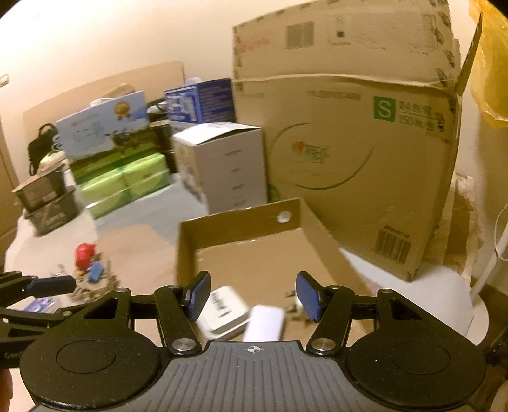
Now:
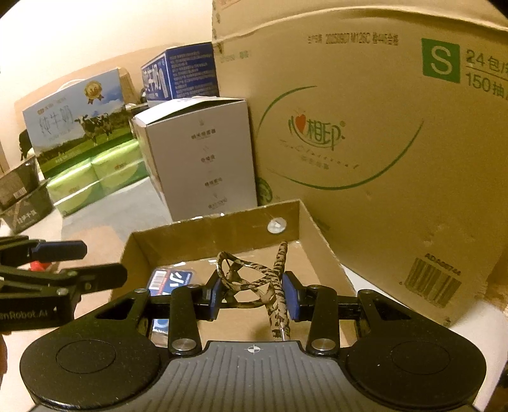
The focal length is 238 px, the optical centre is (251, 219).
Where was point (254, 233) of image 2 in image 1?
[268, 222]
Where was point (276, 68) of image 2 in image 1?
[284, 109]
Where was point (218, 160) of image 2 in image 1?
[242, 171]
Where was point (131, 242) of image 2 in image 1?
[181, 229]
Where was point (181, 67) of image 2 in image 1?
[208, 98]
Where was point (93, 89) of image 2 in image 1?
[122, 108]
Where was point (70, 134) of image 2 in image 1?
[100, 146]
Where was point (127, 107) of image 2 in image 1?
[151, 125]
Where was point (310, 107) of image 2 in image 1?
[306, 137]
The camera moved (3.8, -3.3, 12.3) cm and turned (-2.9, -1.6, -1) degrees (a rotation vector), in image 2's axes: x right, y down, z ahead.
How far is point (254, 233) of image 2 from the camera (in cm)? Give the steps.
In image 1: (268, 222)
Lens distortion: small
Without the rotation = (268, 222) rotated by (2.9, 1.6, 1) degrees = (275, 210)
Disparity in y = 210 − 233 = -23 px
Pixels from centre = 210 − 219 = -9 px
Depth = (focal length × move down − pixels from centre × move ahead) ÷ disparity = (238 × (-3.3) − (-9) × 12.3) ÷ (-23) = (-785.4 − (-110.7)) ÷ (-23) = -674.7 ÷ (-23) = 29.3 cm
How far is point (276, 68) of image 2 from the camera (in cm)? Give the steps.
In image 1: (284, 109)
Lens distortion: too large to triangulate
Depth ≈ 21.4 cm
